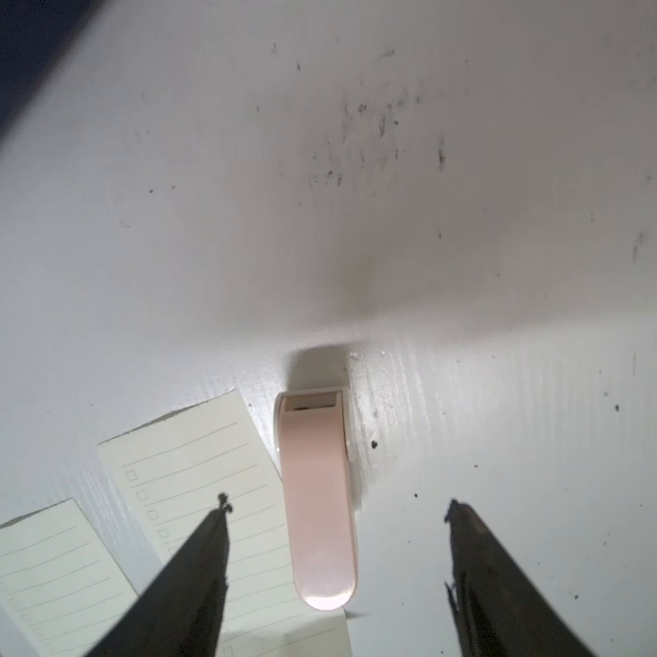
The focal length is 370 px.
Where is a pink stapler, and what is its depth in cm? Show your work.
Pixel: (318, 500)
Opposite edges: (285, 502), (352, 497)
Apparent size = sqrt((352 - 285)^2 + (502 - 497)^2) = 67 px
True size ≈ 2.3 cm
Distance = focal length * true size / apparent size = 370 * 2.3 / 67 = 12.7 cm
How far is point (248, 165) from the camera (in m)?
0.13
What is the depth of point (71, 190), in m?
0.14
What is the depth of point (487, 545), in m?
0.08
